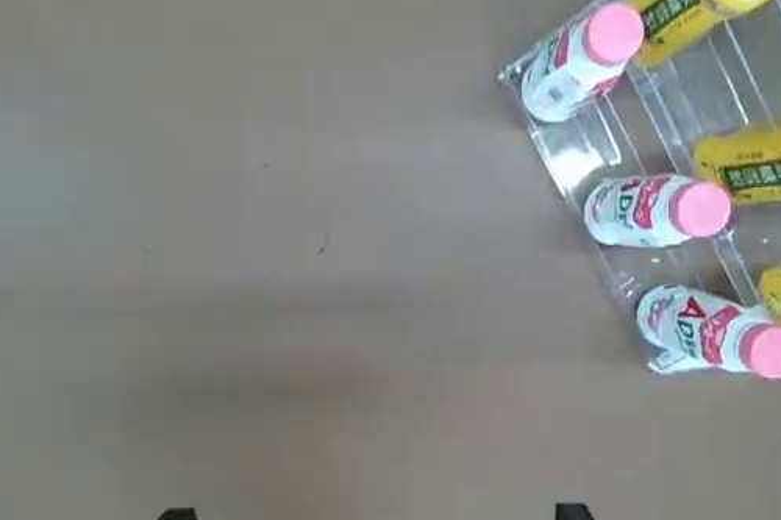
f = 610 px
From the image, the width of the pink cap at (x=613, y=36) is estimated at 0.040 metres.
